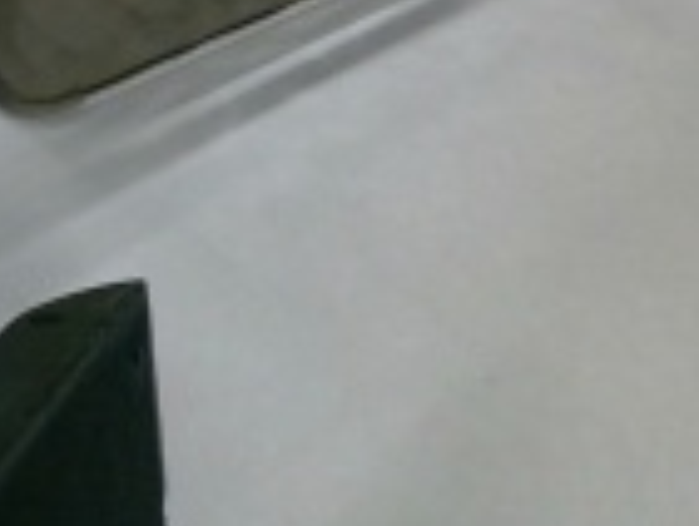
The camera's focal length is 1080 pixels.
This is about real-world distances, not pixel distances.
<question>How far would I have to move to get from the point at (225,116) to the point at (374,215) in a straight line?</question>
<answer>About 4.0 centimeters</answer>
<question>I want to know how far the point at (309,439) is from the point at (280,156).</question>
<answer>About 6.8 centimeters</answer>
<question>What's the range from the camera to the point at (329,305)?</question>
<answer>About 20.2 centimeters</answer>
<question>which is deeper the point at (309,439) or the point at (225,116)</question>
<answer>The point at (225,116)</answer>
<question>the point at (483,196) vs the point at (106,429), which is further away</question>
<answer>The point at (483,196)</answer>
